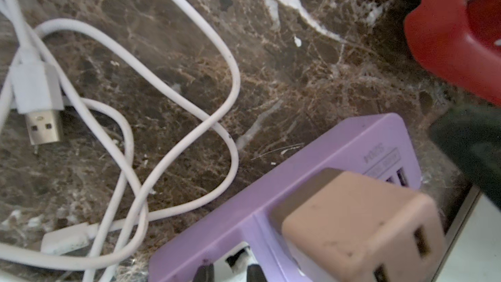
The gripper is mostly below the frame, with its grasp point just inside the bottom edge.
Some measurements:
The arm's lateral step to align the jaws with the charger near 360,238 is 4 cm right.
